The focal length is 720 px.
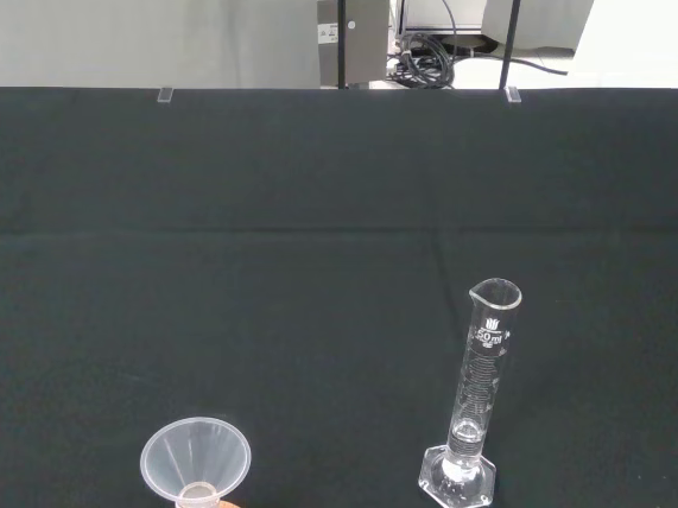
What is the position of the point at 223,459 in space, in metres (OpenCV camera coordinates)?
(-0.069, 0.124, 0.437)

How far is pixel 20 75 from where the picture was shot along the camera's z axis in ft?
6.179

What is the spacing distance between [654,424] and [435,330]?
7.89 inches

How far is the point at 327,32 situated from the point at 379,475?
1769 mm

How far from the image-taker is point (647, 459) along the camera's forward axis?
1.916 ft

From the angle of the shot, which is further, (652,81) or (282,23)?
(282,23)

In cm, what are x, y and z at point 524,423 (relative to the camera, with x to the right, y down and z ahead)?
(15.4, 14.1, 60.8)

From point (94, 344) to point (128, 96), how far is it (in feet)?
1.568

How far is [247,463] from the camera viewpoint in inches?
16.69

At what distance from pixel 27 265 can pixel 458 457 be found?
0.477 metres

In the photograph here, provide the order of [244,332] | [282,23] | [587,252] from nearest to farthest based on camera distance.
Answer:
1. [244,332]
2. [587,252]
3. [282,23]

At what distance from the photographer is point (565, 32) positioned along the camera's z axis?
105.78 inches

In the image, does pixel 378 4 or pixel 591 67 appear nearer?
pixel 591 67

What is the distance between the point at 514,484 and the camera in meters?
0.563

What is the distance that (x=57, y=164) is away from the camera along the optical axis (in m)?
0.888

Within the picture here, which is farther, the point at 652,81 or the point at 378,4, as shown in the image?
the point at 378,4

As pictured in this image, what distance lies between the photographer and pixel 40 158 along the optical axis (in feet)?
2.940

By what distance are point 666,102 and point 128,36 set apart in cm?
138.1

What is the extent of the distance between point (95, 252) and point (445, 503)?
44.2 cm

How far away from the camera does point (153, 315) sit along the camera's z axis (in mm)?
693

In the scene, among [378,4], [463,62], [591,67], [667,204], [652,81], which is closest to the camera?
[667,204]

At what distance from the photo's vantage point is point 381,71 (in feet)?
7.710

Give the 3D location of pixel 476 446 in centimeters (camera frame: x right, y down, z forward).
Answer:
(9.9, 13.9, 52.5)
